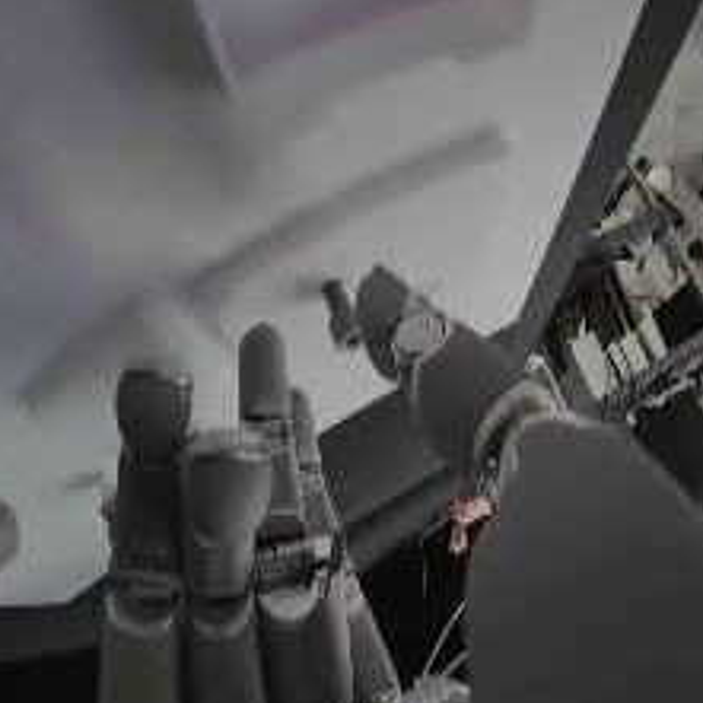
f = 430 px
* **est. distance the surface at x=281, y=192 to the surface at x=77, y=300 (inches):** 2.5
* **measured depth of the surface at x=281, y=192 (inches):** 4.9
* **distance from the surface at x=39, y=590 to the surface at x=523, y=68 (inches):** 13.8
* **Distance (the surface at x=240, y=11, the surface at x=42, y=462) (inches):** 6.0
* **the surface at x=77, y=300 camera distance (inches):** 4.4
